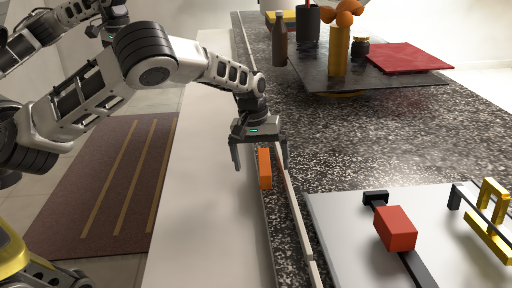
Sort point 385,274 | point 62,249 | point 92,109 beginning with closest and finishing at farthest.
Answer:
point 92,109, point 385,274, point 62,249

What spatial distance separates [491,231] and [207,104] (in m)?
1.084

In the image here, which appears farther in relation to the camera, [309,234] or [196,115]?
[196,115]

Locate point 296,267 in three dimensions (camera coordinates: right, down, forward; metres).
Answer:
(0.075, 0.228, 0.706)

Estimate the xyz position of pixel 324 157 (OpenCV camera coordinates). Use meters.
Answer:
(0.189, 0.037, 1.056)

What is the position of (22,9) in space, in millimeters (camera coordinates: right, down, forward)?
(-2131, -1227, 3486)

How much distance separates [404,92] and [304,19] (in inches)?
27.03

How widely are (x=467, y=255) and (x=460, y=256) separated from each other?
1.4 cm

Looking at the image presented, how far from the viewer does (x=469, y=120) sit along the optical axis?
1234 mm

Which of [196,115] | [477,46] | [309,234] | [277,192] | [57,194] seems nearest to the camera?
[309,234]

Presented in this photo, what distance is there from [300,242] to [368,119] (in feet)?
2.108

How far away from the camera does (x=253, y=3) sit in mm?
4104

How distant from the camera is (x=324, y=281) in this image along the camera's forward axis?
26.56 inches

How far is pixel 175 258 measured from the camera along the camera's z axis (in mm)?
784

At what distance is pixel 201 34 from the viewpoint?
2686 mm

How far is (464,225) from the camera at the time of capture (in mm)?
776

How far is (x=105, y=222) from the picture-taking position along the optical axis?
7.381 ft

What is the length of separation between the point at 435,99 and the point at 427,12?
3446 mm

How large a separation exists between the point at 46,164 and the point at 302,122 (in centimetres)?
78.9

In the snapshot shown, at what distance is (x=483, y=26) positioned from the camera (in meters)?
4.447

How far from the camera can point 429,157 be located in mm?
1038

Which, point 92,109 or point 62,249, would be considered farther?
point 62,249

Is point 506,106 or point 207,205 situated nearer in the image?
point 207,205
